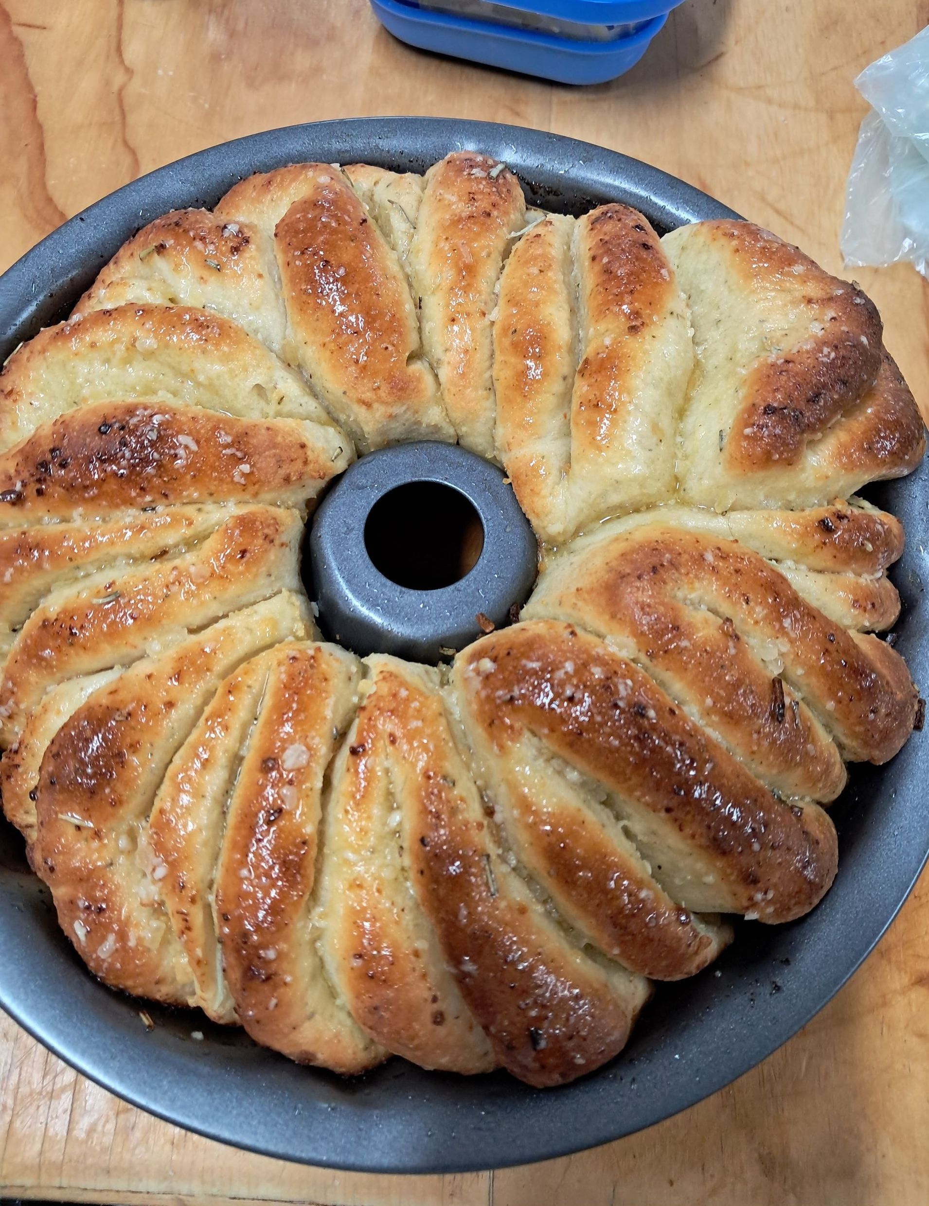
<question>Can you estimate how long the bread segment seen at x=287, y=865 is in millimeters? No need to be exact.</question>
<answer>I'd put the bread segment seen at x=287, y=865 at 93mm.</answer>
